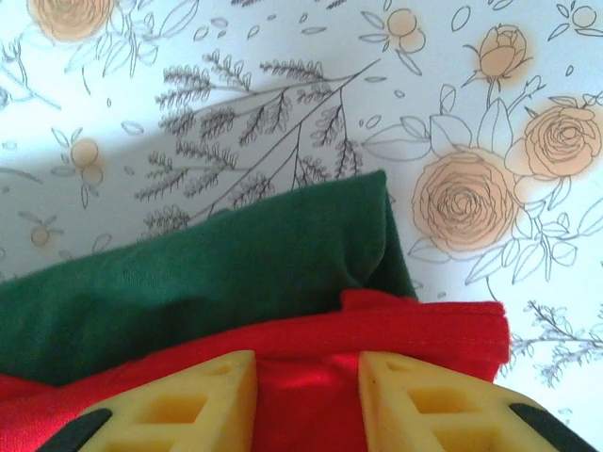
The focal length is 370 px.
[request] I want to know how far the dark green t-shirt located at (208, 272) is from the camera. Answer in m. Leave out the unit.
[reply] 0.121
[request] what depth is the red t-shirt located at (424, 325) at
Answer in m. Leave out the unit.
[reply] 0.088
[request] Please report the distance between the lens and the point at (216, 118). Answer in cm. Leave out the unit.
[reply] 14.8
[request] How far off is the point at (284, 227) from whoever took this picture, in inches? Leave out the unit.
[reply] 4.7
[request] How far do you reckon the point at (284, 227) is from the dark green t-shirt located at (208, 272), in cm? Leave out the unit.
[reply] 2.9
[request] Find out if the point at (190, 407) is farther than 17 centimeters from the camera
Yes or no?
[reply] no
